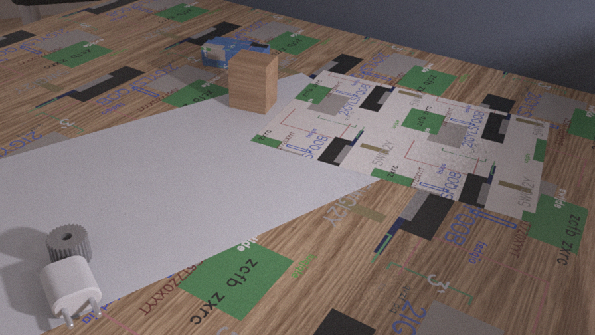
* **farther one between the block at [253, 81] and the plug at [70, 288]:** The block
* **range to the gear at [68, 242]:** 16.7 inches
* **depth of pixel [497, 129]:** 25.4 inches
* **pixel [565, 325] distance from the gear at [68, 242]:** 45.1 inches
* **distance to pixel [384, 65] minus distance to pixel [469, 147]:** 6.8 inches
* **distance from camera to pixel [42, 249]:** 17.7 inches
